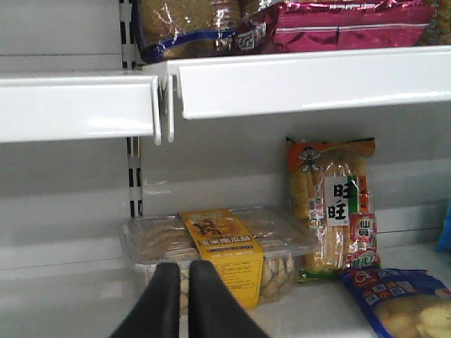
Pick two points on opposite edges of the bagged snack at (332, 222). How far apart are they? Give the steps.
Actual span ≈ 18.9 cm
Edges: (330, 143), (335, 277)
Span in pixels = √((335 - 330)² + (277 - 143)²) = 134 px
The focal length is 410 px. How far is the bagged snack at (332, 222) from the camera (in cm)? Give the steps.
Distance from the camera = focal length · actual span / span in pixels = 410 · 18.9 / 134 = 57.8 cm
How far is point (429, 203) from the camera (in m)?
0.696
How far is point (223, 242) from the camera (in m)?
0.498
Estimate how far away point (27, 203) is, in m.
0.583
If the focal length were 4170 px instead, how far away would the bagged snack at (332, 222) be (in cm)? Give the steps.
Distance from the camera = focal length · actual span / span in pixels = 4170 · 18.9 / 134 = 588.2 cm
